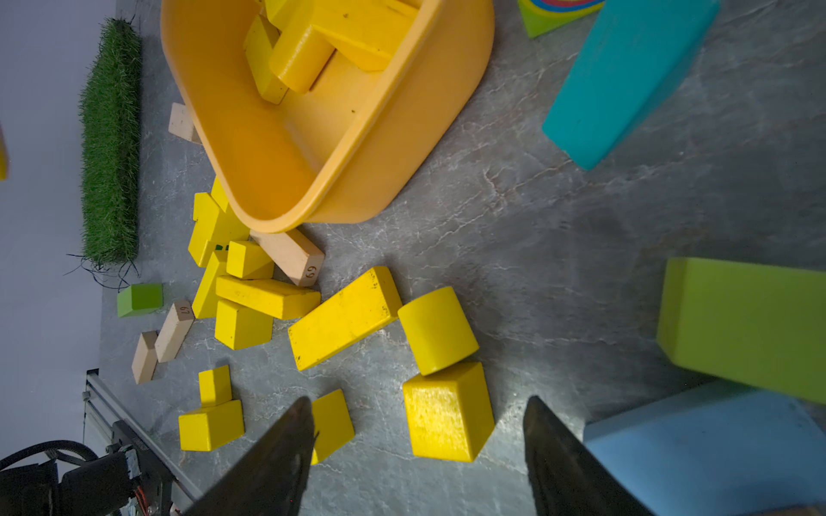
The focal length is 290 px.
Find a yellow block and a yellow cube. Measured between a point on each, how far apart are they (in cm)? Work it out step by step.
Yellow block: at (359, 310), depth: about 16.9 cm
Yellow cube: at (434, 321), depth: about 13.1 cm
Difference across the image: about 4.1 cm
Depth difference = 16.9 - 13.1 = 3.8 cm
Total distance = sqrt(difference across the image^2 + depth difference^2) = sqrt(4.1^2 + 3.8^2) = 5.6 cm
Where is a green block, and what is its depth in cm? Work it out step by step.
Location: (741, 328)
Opposite edges: (739, 381), (754, 264)
Size in pixels = sqrt((754 - 739)^2 + (381 - 264)^2) = 118 px
Real size: about 3.0 cm
Depth = focal length * real size / size in pixels = 290 * 3.0 / 118 = 7.4 cm
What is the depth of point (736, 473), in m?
0.087
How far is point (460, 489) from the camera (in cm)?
14.9
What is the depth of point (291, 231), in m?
0.215
